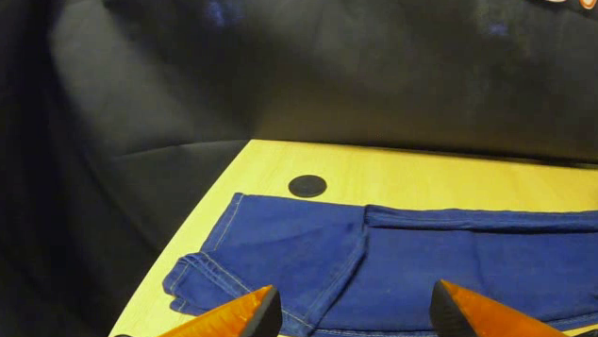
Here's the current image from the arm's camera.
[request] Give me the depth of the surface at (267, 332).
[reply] 4.6 in
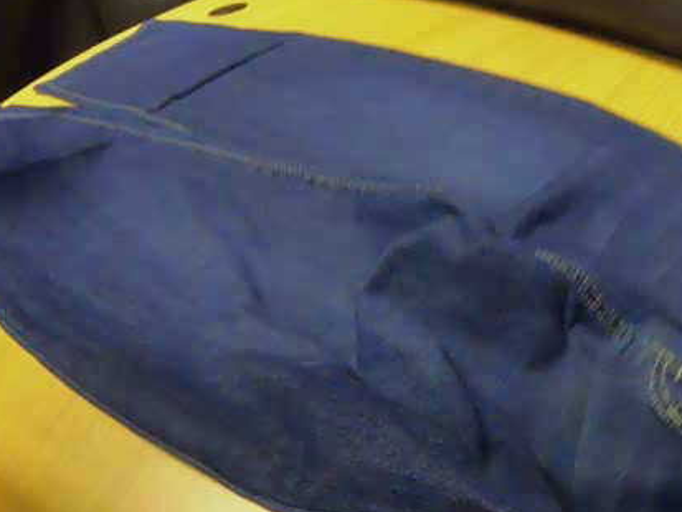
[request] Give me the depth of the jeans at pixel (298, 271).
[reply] 11.1 in
